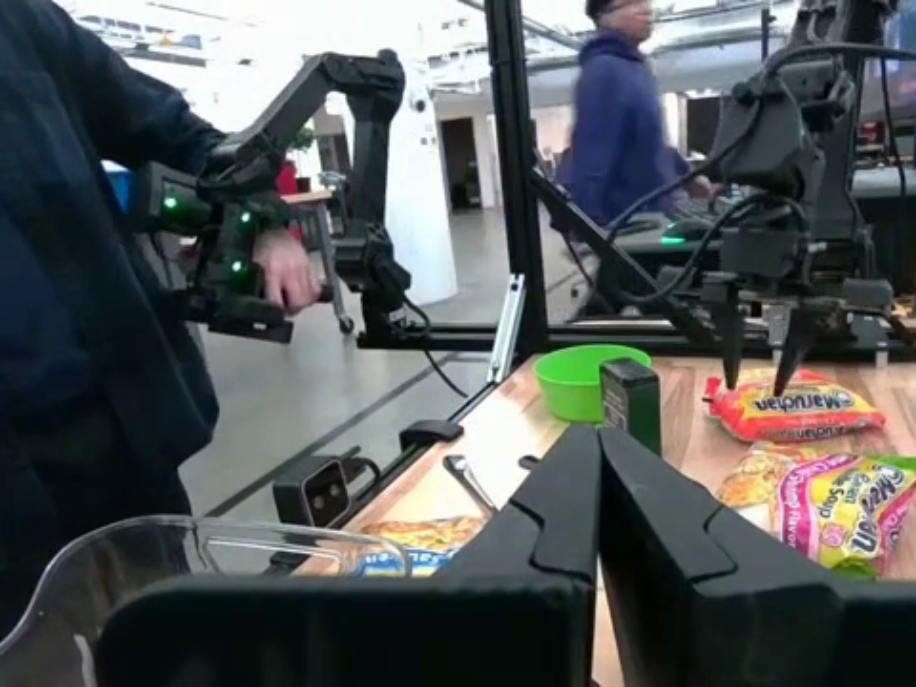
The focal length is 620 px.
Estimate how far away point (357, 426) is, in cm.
279.6
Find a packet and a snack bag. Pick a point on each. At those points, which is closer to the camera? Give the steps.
Packet: pixel (432, 541), depth ≈ 36.5 cm
Snack bag: pixel (817, 411), depth ≈ 52.2 cm
Depths: 36.5 < 52.2
Closer to the camera: packet
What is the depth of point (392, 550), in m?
0.34
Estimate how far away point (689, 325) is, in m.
0.76
